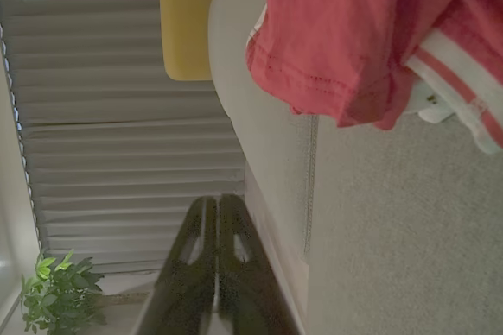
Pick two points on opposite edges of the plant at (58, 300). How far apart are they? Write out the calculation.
Real span: about 70.1 cm
Opposite edges: (25, 328), (93, 272)
Apparent span = sqrt((93 - 25)^2 + (328 - 272)^2) = 88 px
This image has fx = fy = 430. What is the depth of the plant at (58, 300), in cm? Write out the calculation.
Depth = focal length * real span / apparent span = 430 * 70.1 / 88 = 342.5 cm
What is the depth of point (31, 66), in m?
3.583
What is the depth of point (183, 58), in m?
2.817
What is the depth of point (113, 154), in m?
3.916
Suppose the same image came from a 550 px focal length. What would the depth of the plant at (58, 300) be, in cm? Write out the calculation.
Depth = focal length * real span / apparent span = 550 * 70.1 / 88 = 438.1 cm
